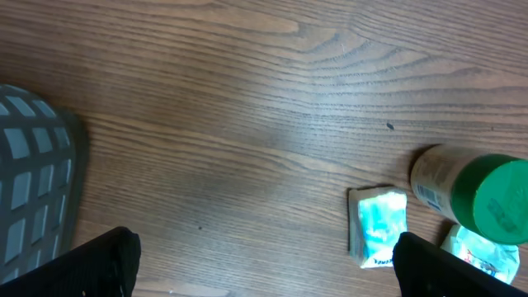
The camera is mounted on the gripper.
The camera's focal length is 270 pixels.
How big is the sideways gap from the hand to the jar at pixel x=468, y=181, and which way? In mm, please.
154 mm right.
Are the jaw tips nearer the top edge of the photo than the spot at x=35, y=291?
Yes.
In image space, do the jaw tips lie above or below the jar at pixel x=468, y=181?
Below.
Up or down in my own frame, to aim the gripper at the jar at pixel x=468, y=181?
Down.
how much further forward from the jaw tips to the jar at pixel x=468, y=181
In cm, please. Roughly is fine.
~10 cm.
